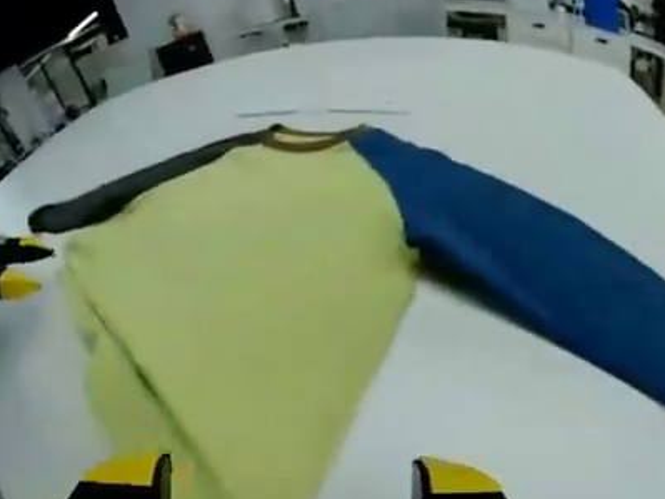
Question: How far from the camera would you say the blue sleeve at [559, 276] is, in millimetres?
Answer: ~190 millimetres

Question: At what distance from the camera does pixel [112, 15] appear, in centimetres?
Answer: ~243.9 centimetres

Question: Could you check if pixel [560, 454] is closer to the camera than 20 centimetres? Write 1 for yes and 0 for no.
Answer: 1

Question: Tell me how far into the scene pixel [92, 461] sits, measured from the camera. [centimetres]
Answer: ~15.3 centimetres

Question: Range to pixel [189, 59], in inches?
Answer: ~92.3 inches

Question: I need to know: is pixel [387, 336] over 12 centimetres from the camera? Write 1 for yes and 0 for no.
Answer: 1

